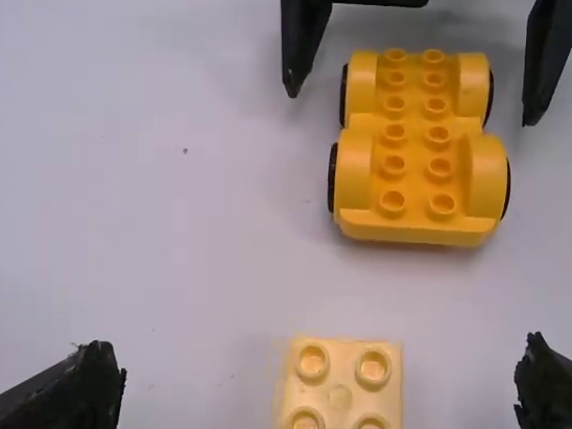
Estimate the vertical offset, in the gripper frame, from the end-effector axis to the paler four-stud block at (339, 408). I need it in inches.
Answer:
Down by 0.6 inches.
